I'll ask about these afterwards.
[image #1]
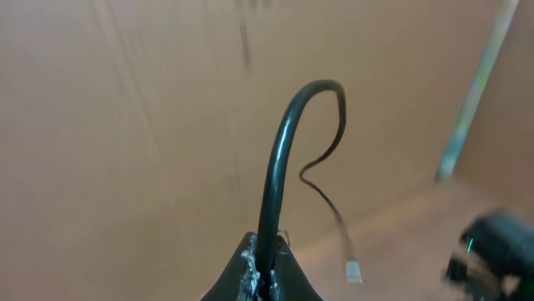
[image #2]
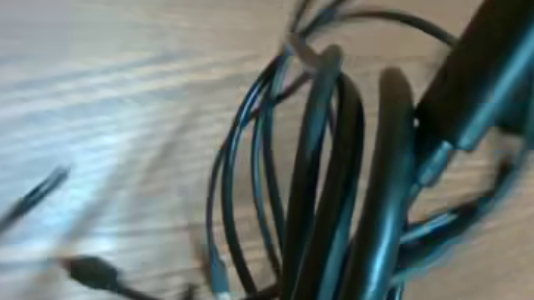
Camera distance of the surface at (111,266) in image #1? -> 0.53 m
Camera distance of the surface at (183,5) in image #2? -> 0.38 m
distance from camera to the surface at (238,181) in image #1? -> 0.57 m
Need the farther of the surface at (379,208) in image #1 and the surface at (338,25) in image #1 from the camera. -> the surface at (379,208) in image #1
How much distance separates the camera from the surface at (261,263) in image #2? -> 0.36 m
